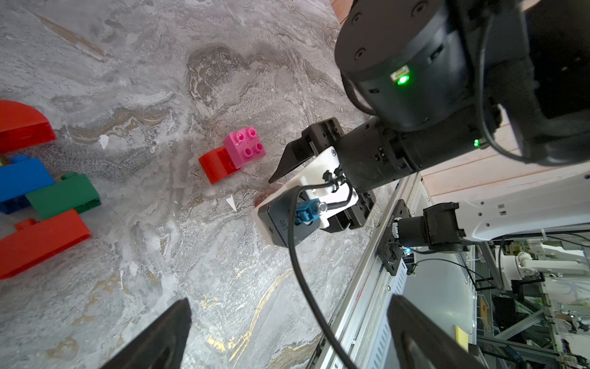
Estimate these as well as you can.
Does the pink brick near (x=242, y=144) fit in 0.02m of space side to side?
No.

